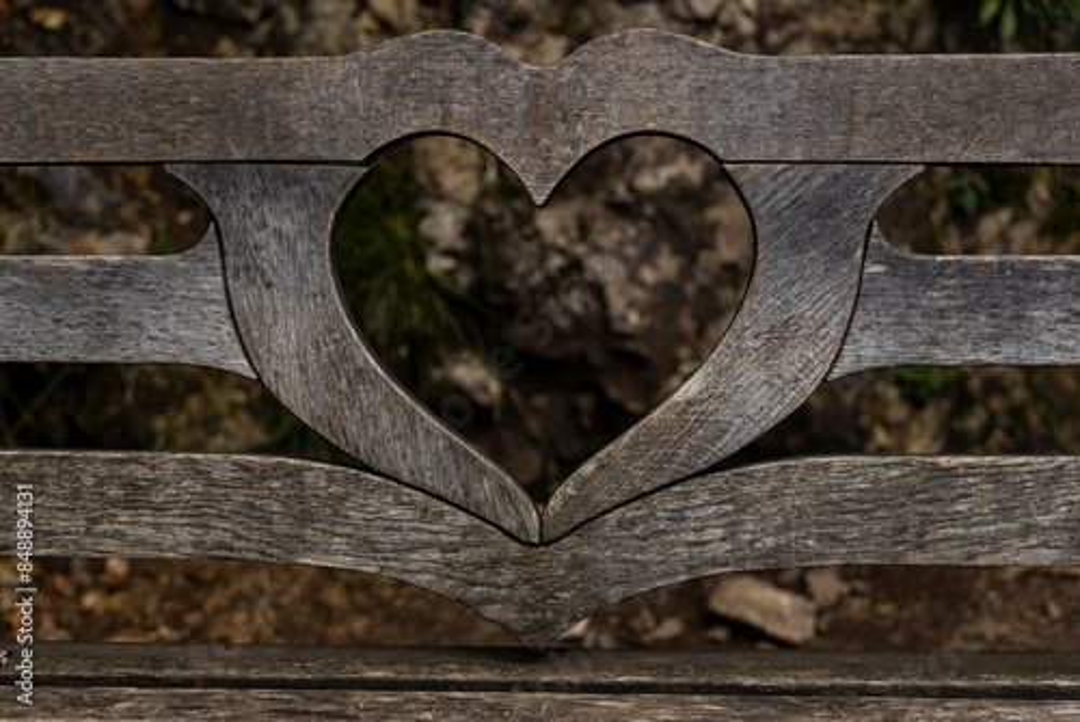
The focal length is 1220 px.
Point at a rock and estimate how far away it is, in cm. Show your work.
Location: (765, 608)
Edge pixels: (713, 589), (813, 625)
Size in the image = sqrt((813 - 713)^2 + (625 - 589)^2) = 106 px
True size ≈ 10.5 cm
Distance = focal length * true size / size in the image = 1220 * 10.5 / 106 = 120.8 cm
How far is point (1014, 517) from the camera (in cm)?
74.5
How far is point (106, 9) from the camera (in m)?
1.17
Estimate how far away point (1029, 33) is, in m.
1.22
